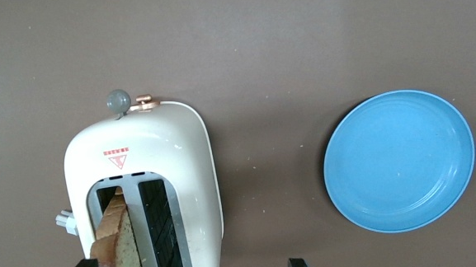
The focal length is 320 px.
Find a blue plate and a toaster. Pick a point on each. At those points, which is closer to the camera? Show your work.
Blue plate: at (399, 161), depth: about 44.2 cm
Toaster: at (148, 153), depth: about 28.9 cm
Comparison: 28.9 < 44.2
Answer: toaster
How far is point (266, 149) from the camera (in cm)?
45.2
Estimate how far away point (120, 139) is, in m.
0.288
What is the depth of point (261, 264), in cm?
49.0
